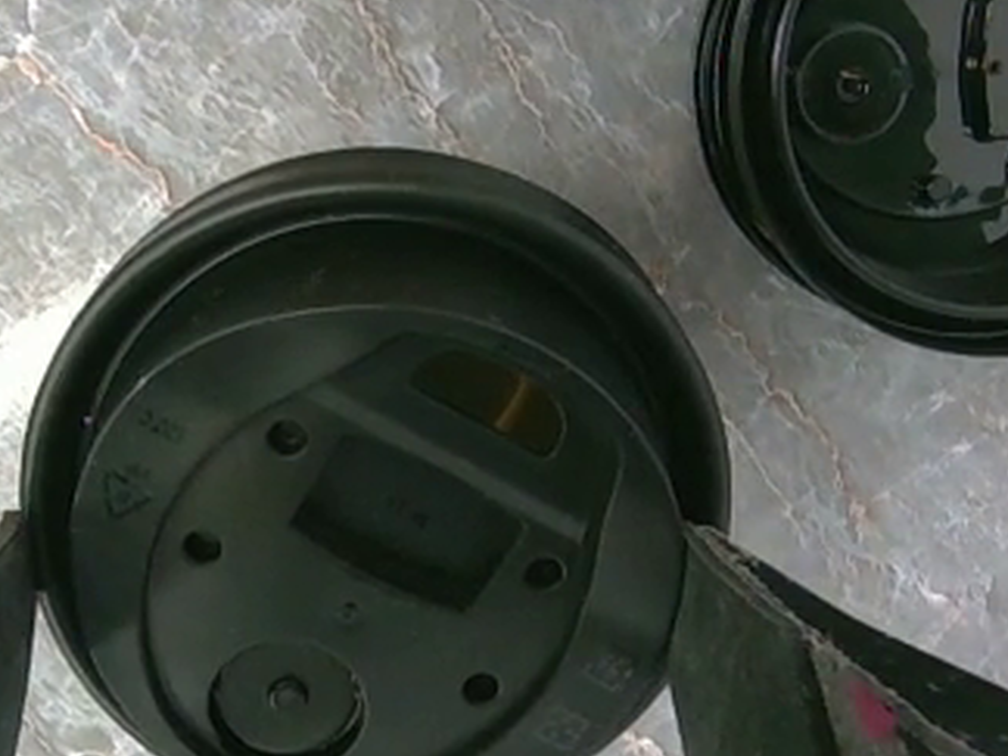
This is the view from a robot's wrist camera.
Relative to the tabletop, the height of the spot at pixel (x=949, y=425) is 0.0 centimetres.
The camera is 23.0 centimetres above the tabletop.
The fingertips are 9.6 centimetres off the tabletop.
